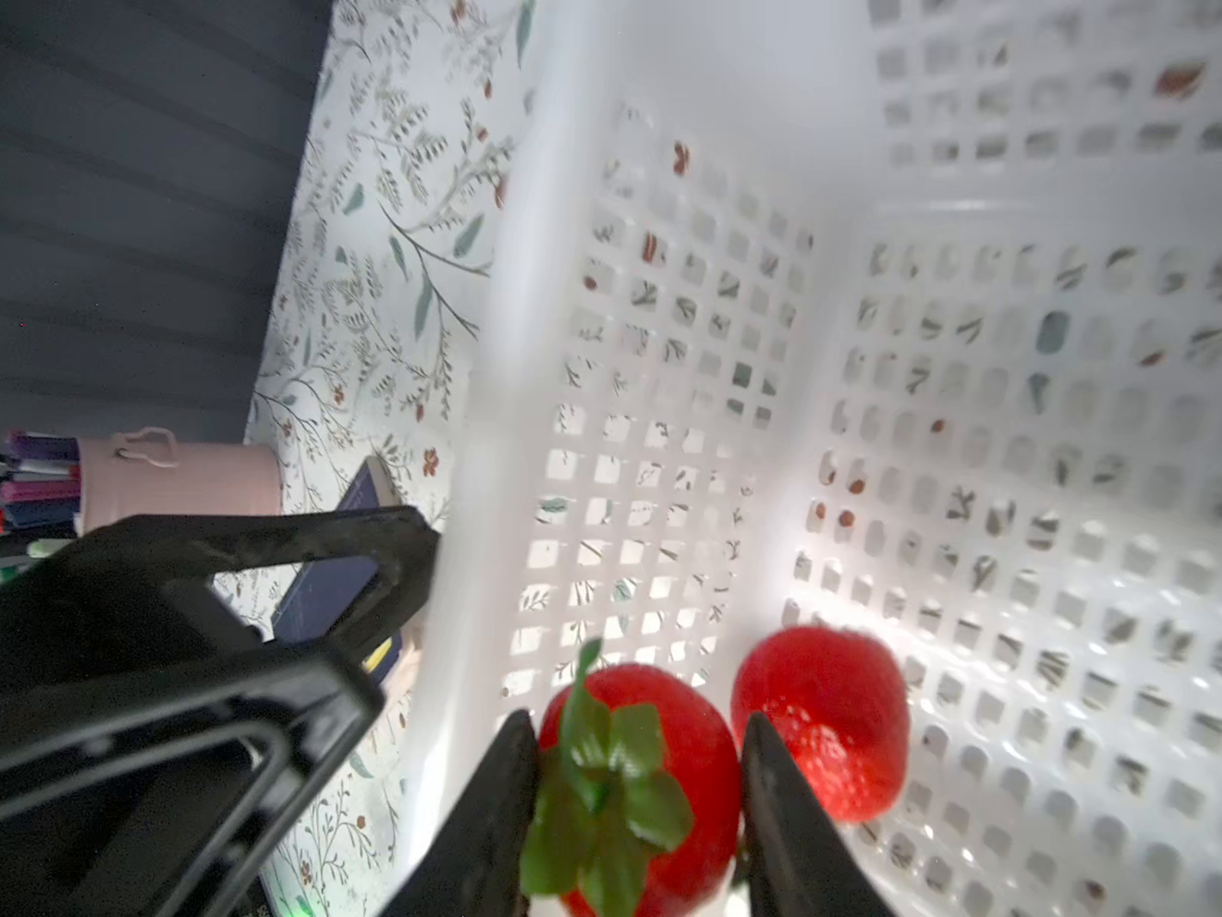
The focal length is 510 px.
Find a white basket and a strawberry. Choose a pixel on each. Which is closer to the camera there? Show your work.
White basket: pixel (1006, 243), depth: about 14.7 cm
Strawberry: pixel (634, 829), depth: about 7.5 cm
Compare the depths: 7.5 < 14.7
Closer: strawberry
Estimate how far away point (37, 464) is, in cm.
33.2
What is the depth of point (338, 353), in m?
0.383
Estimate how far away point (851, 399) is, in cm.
17.0
